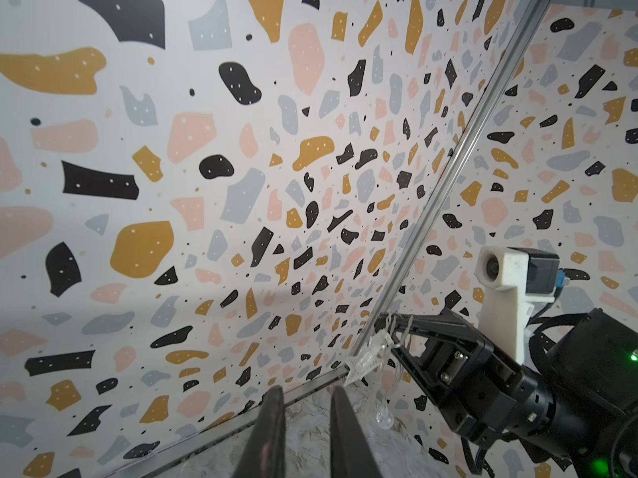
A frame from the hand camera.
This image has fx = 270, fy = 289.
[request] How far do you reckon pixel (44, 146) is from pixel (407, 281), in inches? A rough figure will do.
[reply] 29 inches.
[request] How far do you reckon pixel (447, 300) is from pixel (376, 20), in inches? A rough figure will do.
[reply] 23 inches.
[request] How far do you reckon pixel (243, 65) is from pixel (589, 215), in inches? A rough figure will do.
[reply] 27 inches.
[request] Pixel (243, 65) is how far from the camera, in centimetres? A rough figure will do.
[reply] 26 centimetres.
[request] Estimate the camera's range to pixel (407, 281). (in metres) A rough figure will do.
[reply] 0.74 metres.
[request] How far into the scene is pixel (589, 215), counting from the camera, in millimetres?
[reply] 551 millimetres.
